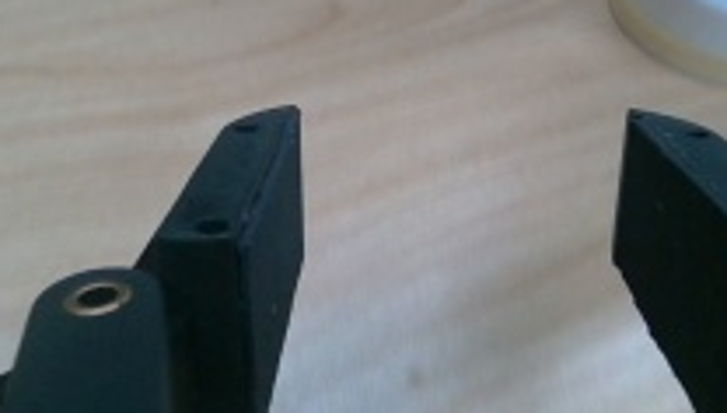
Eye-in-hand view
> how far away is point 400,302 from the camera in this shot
Relative to the camera, point 400,302 sits at a depth of 16.4 cm.
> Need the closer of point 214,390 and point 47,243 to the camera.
Of point 214,390 and point 47,243, the shallower in depth is point 214,390.
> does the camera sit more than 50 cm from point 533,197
no
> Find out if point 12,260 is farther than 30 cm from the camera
no
